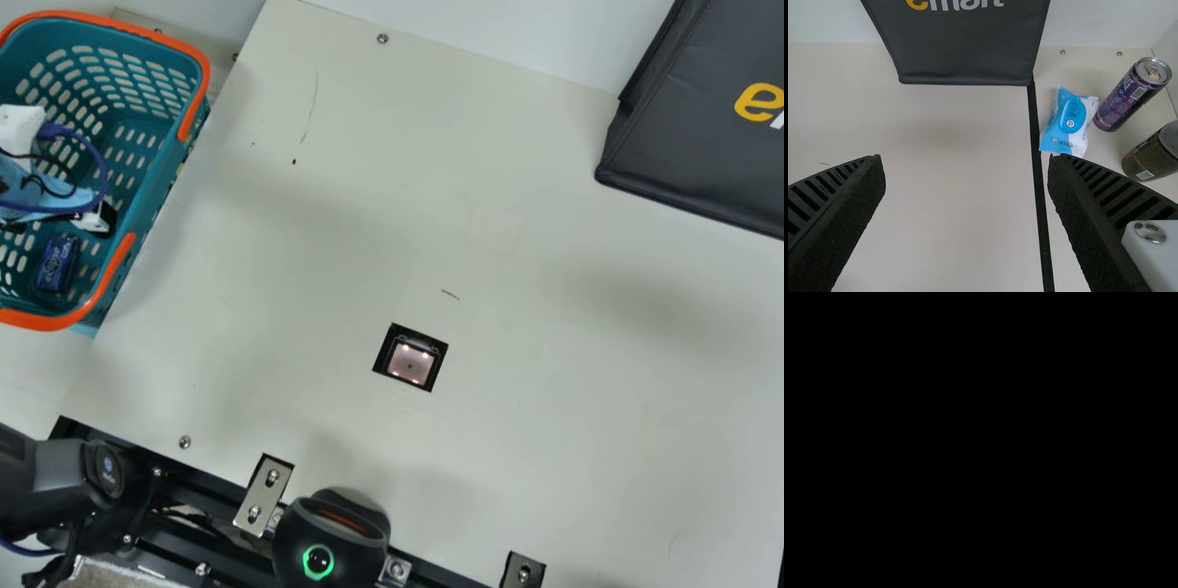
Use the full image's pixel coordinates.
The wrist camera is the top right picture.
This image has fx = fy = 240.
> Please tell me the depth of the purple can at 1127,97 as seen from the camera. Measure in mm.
Approximately 411 millimetres
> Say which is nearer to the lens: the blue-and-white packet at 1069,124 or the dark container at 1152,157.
The dark container
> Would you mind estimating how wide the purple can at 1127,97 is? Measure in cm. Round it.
Approximately 6 centimetres
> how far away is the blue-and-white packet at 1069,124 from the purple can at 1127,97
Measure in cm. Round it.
Approximately 11 centimetres
